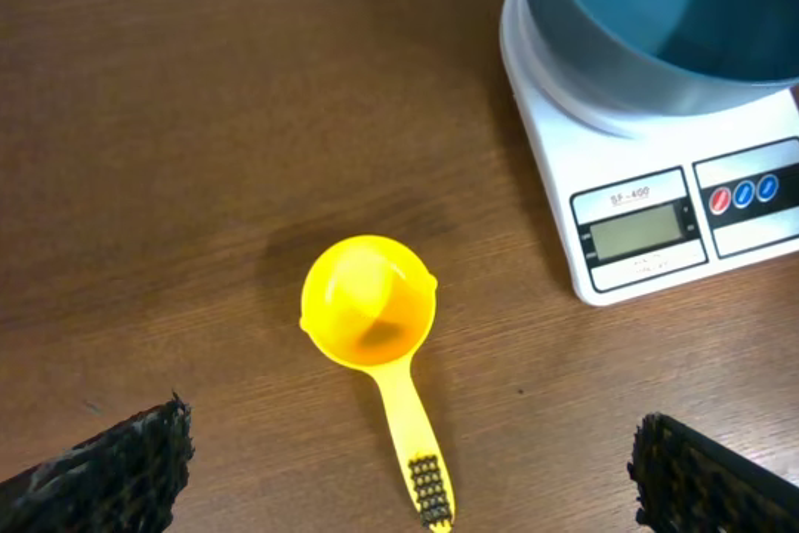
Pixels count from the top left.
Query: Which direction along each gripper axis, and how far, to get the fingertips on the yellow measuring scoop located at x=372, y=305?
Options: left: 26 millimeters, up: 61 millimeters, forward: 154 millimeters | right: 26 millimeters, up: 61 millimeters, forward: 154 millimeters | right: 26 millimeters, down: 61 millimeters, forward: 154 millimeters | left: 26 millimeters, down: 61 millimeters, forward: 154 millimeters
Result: left: 26 millimeters, down: 61 millimeters, forward: 154 millimeters
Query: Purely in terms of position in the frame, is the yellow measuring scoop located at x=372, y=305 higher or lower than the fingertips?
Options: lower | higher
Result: higher
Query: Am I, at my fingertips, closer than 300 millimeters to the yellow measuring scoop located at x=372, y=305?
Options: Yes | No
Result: Yes
